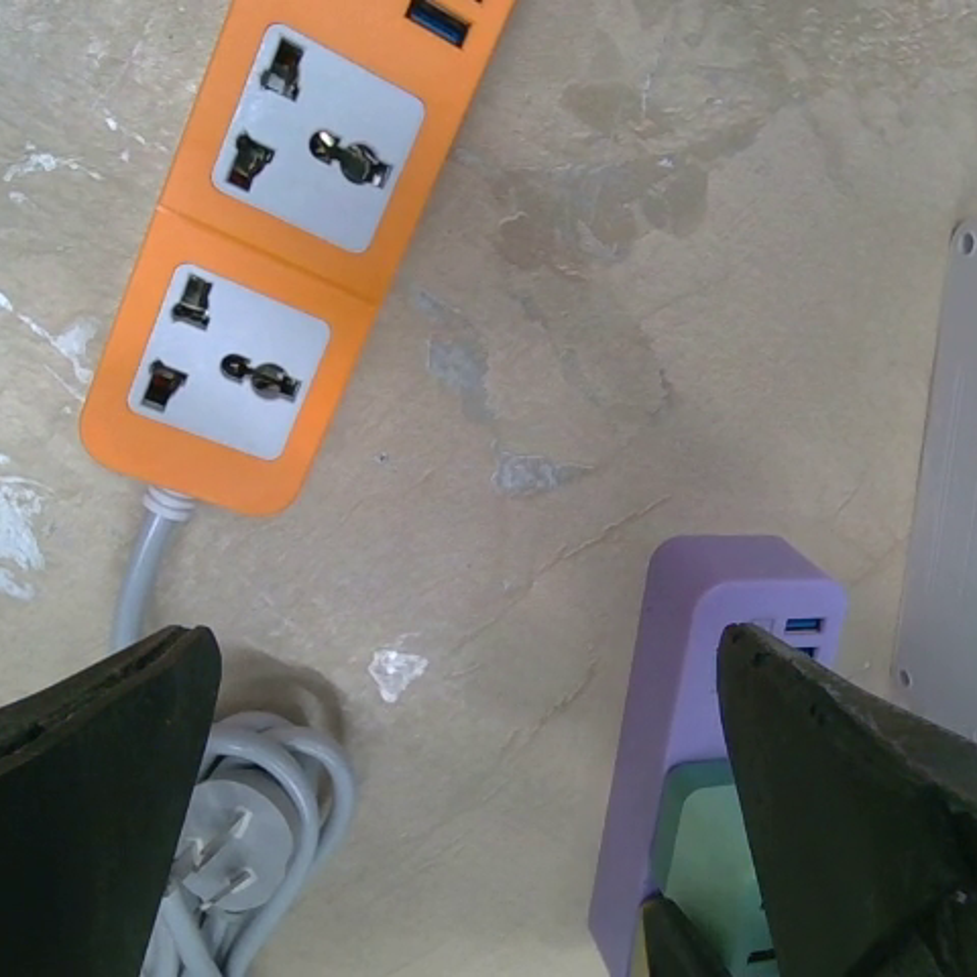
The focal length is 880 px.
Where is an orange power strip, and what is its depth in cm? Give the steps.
Position in the image: (342, 80)
Endpoints: (172, 173), (396, 271)
Apparent span = √((396 − 172)² + (271 − 173)²) = 244 px
Actual span ≈ 4.7 cm
Depth = focal length × actual span / apparent span = 880 × 4.7 / 244 = 17.0 cm
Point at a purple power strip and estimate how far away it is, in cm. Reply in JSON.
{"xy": [727, 581], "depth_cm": 24.0}
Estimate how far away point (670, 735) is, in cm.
25.0
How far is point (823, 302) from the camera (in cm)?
24.9
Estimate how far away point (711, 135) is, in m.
0.23
